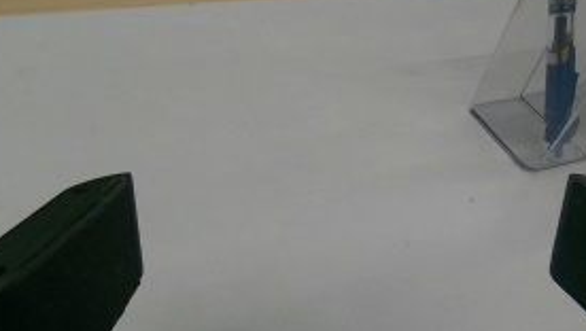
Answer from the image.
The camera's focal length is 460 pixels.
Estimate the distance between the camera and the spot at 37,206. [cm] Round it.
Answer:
20 centimetres.
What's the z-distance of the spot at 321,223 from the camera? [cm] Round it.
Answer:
21 centimetres.
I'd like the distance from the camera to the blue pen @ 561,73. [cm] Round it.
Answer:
21 centimetres.
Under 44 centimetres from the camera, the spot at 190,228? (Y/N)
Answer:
Y.
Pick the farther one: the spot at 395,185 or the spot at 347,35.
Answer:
The spot at 347,35.
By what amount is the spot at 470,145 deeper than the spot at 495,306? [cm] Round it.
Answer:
7 centimetres.
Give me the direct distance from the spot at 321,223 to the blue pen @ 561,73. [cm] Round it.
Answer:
13 centimetres.
